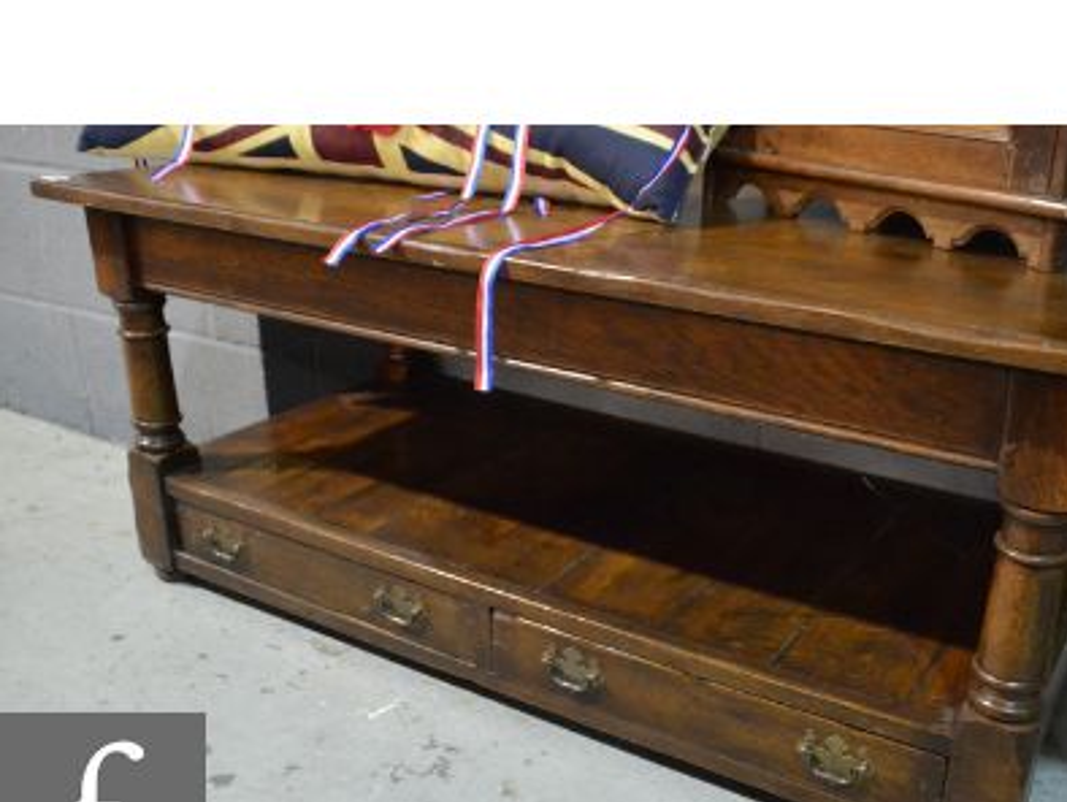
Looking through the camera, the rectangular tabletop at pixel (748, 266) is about 179.1 cm away.
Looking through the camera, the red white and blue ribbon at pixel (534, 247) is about 183.7 cm away.
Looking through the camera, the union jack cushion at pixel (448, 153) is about 203.8 cm away.
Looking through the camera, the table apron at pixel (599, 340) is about 181.3 cm away.
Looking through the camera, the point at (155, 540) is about 237.9 cm away.
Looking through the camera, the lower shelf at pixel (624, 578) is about 206.4 cm away.
